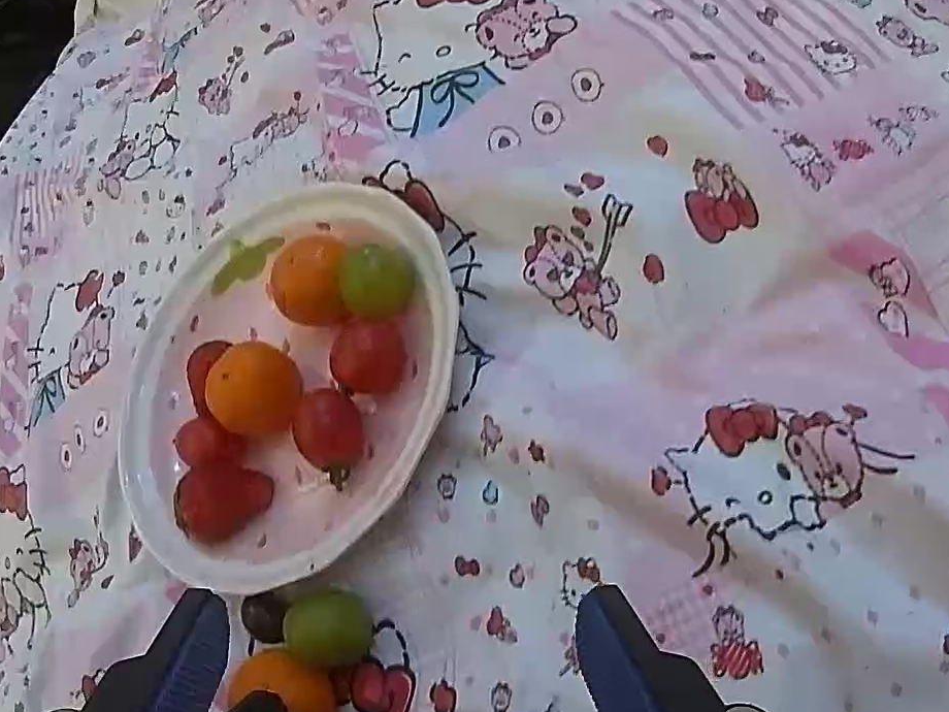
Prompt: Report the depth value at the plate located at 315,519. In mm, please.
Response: Roughly 268 mm from the viewpoint.

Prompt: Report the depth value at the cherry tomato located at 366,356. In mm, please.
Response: Roughly 257 mm from the viewpoint.

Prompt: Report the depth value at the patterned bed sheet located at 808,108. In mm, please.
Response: Roughly 171 mm from the viewpoint.

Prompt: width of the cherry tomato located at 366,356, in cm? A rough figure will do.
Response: I'd estimate 3 cm.

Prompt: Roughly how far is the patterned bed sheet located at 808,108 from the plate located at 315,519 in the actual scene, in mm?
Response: It's about 256 mm.

